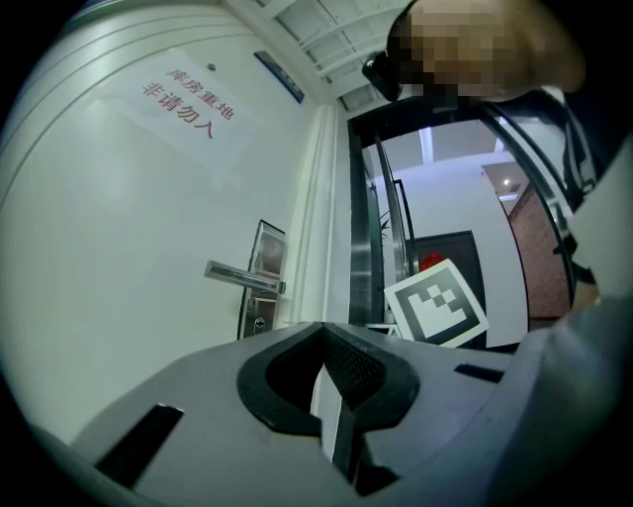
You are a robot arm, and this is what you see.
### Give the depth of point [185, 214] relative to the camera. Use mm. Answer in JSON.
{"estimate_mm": 177}

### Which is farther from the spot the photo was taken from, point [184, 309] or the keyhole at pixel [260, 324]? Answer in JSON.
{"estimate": "keyhole at pixel [260, 324]"}

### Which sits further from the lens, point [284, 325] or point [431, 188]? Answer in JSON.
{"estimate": "point [431, 188]"}

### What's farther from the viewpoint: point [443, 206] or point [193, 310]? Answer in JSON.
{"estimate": "point [443, 206]"}

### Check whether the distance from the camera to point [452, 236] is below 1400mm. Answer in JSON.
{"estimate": false}

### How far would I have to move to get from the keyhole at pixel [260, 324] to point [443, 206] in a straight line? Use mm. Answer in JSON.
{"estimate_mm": 4787}

